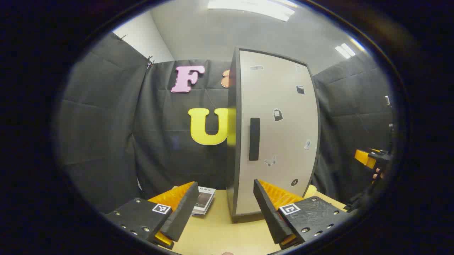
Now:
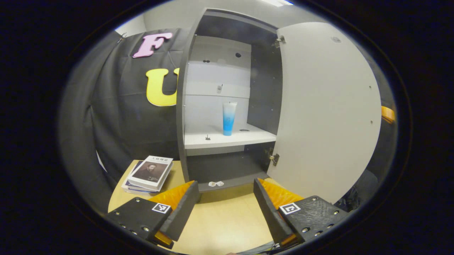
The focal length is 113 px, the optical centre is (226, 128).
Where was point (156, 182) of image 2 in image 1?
[203, 208]
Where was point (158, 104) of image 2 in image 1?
[202, 142]
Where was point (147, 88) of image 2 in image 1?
[191, 126]
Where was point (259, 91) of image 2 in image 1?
hidden
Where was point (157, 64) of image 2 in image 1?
[197, 103]
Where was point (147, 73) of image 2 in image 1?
[189, 112]
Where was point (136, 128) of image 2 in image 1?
[180, 160]
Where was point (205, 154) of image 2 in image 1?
hidden
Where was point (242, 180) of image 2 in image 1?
hidden
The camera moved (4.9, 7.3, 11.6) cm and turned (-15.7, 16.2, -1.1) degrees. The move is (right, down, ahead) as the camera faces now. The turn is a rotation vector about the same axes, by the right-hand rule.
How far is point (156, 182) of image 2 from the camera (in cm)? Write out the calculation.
Same point in image 1: (203, 208)
Lens distortion: too large to triangulate
Depth by eye ≈ 38.9 cm
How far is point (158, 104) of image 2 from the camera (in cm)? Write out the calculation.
Same point in image 1: (202, 142)
Lens distortion: too large to triangulate
Depth by eye ≈ 69.9 cm
